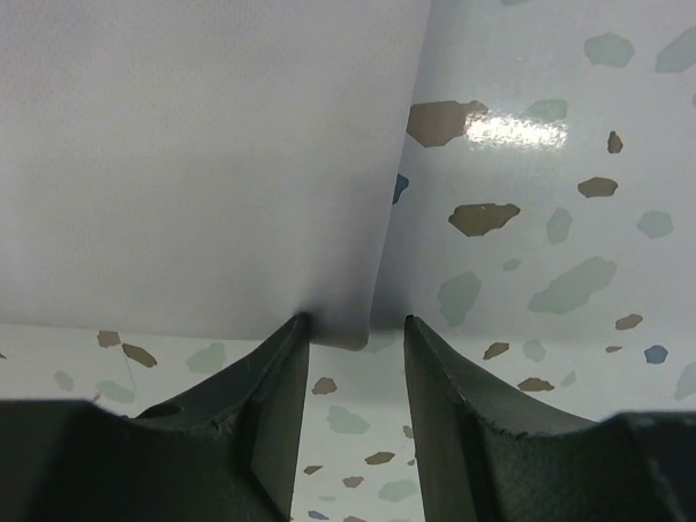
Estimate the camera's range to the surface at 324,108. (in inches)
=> 4.6
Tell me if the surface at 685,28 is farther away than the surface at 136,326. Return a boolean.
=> false
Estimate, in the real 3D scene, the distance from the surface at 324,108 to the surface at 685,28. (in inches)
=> 3.3
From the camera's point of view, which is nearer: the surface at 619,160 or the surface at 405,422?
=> surface at 619,160
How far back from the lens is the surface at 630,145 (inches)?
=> 4.5
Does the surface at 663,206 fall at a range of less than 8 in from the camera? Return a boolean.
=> true
